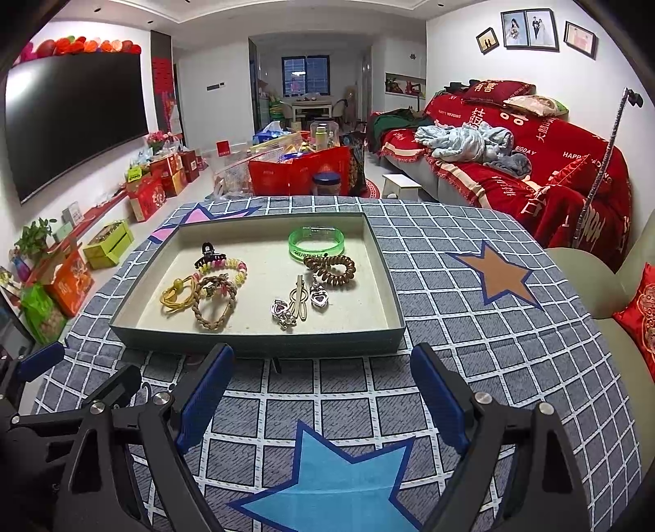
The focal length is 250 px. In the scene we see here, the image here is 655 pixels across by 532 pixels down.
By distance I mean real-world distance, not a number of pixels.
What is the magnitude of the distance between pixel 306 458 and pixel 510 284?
12.72 inches

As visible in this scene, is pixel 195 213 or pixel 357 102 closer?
pixel 195 213

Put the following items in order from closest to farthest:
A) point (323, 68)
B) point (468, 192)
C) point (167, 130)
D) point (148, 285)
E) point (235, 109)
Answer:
1. point (148, 285)
2. point (468, 192)
3. point (167, 130)
4. point (235, 109)
5. point (323, 68)

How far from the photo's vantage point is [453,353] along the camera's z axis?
206mm

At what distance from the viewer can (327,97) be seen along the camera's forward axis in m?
4.700

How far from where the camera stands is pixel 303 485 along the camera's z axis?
129mm

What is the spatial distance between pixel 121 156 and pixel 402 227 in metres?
2.846

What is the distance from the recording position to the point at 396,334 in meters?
0.194

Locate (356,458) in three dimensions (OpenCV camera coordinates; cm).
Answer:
(2.5, 12.5, 14.4)

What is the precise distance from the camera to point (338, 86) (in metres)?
4.532

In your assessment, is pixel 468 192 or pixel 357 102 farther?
pixel 357 102

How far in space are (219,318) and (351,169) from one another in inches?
31.36

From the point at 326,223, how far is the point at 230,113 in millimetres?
4663

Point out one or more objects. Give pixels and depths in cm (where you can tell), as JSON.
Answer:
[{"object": "red-covered sofa", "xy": [536, 162]}, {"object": "tray", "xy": [261, 348], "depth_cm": 19.9}]

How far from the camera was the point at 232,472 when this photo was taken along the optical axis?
0.435ft

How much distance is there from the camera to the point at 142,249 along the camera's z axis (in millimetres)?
362

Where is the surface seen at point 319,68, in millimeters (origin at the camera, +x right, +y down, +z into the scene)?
(-17, -4798, 4227)

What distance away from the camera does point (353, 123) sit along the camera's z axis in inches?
189.86
